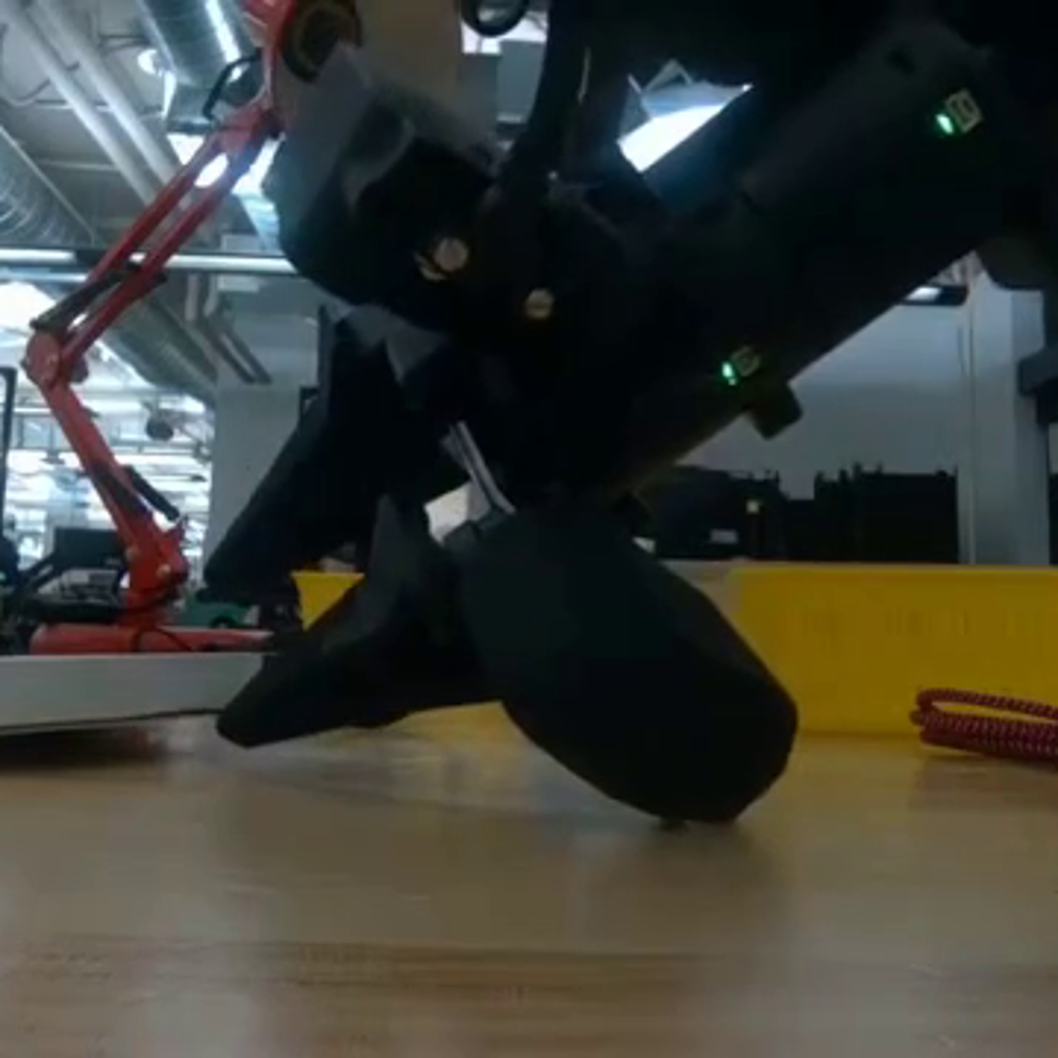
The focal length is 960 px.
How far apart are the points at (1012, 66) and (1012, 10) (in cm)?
1.1
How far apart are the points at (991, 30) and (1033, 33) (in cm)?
0.9
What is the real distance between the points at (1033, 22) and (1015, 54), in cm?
0.8
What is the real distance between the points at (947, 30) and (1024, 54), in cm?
1.9
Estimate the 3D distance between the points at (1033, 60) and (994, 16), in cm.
1.3
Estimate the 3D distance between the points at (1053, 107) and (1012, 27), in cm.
2.2
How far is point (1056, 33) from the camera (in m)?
0.203
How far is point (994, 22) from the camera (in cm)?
20.9
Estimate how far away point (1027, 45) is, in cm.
20.7
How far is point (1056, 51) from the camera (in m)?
0.203
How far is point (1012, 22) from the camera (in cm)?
20.6
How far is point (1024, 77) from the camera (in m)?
0.212
